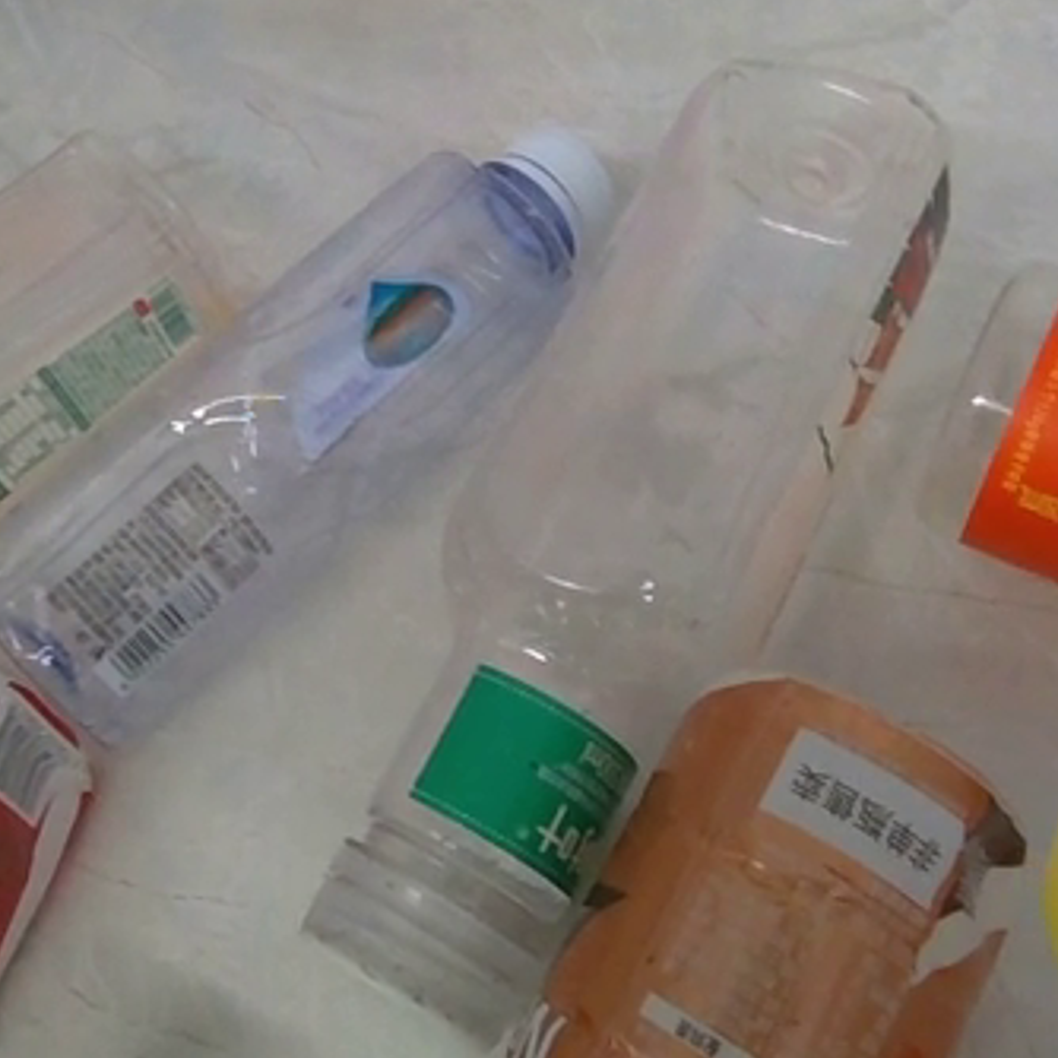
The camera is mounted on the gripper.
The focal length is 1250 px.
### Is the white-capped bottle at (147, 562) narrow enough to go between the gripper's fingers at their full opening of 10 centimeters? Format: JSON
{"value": true}

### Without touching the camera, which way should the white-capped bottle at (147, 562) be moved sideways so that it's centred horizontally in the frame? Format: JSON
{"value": "right"}

